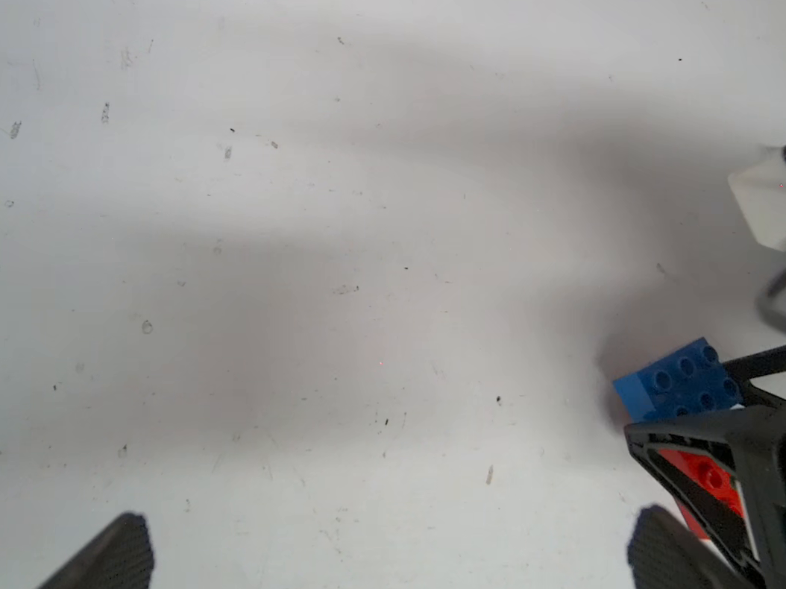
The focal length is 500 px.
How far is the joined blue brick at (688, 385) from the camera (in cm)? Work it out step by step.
Real span: about 5.0 cm
Endpoints: (630, 415), (724, 368)
Span in the image = sqrt((724 - 630)^2 + (415 - 368)^2) = 105 px
Distance from the camera = focal length * real span / span in the image = 500 * 5.0 / 105 = 23.8 cm
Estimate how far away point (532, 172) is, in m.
0.315
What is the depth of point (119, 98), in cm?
26.5
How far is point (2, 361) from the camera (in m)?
0.207
